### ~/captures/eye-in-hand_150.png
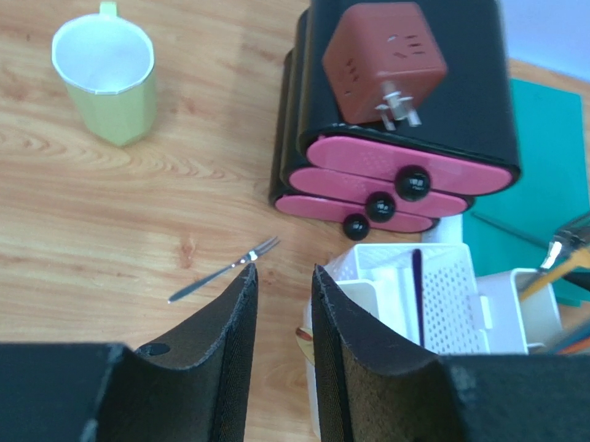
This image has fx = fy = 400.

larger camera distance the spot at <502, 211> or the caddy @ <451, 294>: spot at <502, 211>
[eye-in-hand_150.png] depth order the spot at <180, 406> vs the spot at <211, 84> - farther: spot at <211, 84>
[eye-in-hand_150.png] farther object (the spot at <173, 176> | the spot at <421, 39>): spot at <173, 176>
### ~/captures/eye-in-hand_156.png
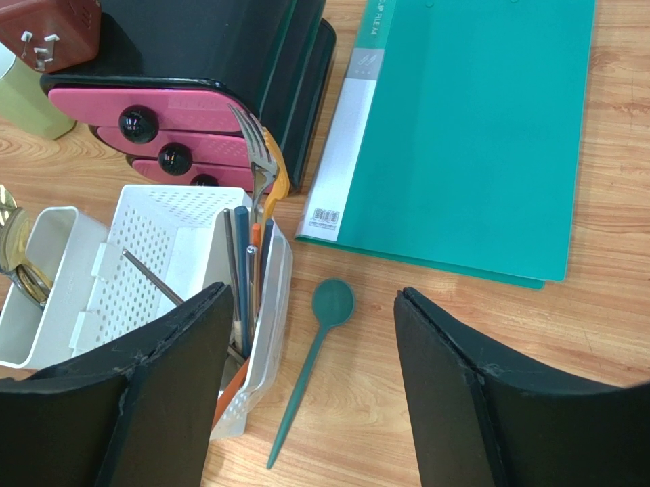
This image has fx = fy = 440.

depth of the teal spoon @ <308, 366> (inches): 16
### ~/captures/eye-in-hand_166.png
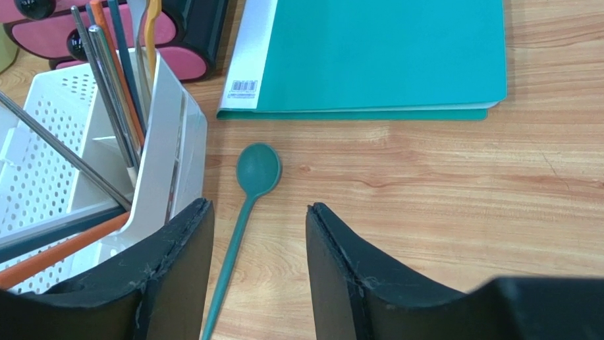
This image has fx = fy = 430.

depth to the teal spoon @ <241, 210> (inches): 14
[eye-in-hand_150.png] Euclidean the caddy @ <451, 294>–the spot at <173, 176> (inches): 12
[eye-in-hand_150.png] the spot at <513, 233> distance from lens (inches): 20
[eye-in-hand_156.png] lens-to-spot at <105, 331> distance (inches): 15
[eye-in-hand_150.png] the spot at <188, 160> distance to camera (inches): 18
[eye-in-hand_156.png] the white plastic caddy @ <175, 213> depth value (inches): 17
